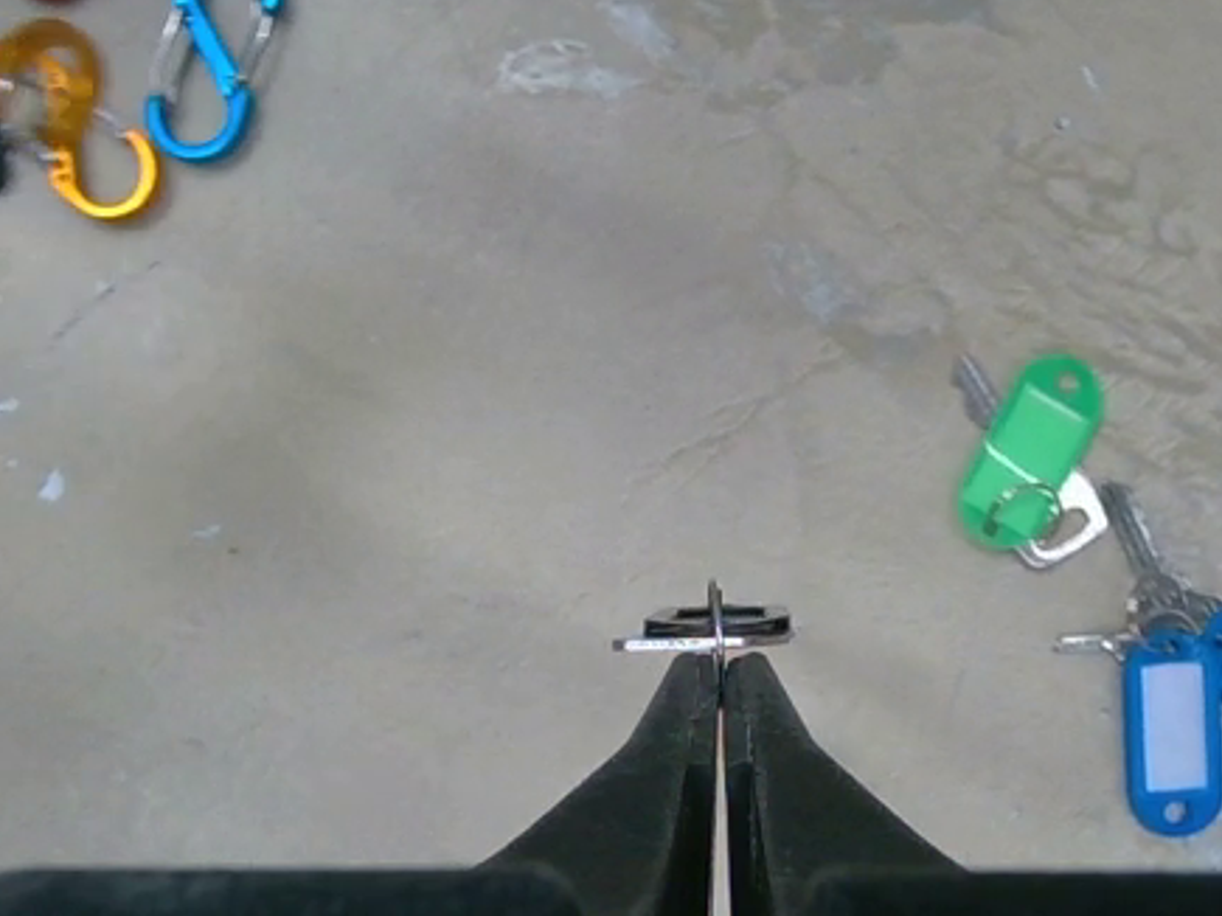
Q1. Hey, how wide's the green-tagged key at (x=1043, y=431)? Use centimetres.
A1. 2.1 cm

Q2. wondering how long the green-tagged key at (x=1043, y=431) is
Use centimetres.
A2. 4.9 cm

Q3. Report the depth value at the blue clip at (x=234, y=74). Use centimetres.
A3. 25.1 cm

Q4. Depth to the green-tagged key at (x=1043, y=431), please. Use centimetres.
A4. 25.6 cm

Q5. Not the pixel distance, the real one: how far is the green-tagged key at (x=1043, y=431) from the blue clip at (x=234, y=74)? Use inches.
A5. 8.0 in

